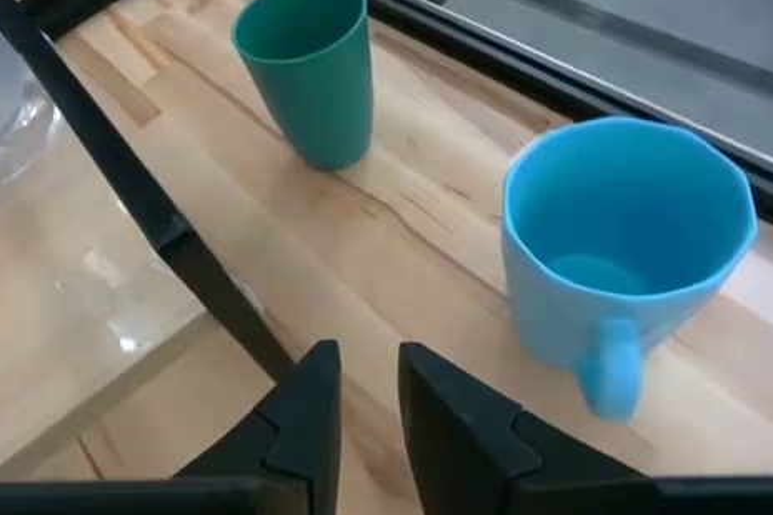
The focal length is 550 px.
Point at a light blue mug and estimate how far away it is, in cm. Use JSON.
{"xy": [628, 239], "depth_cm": 26.5}
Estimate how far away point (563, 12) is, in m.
1.616
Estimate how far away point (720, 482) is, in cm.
3.8
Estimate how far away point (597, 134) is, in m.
0.229
